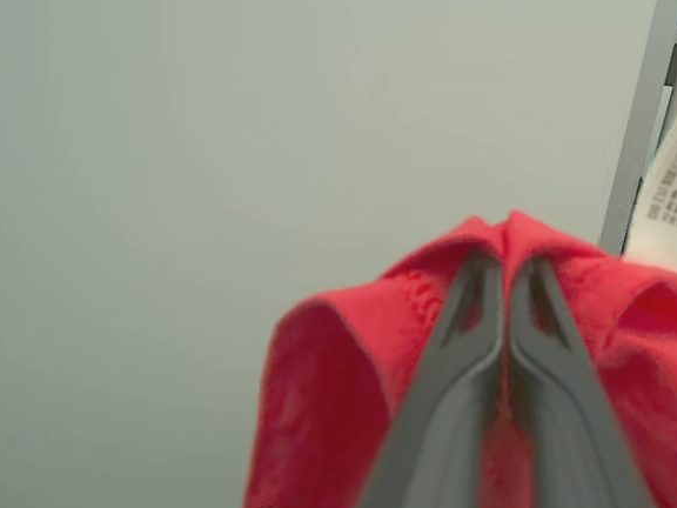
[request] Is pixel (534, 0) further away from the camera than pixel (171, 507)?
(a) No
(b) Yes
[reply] (a)
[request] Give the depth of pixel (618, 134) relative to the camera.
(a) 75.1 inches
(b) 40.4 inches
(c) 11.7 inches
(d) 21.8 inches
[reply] (d)
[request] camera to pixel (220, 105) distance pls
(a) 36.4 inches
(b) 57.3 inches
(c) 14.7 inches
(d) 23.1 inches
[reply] (d)
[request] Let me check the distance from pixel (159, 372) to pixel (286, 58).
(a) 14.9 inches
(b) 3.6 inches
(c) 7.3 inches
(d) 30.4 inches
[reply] (a)
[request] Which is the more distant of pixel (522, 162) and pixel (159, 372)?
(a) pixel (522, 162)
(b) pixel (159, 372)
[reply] (b)
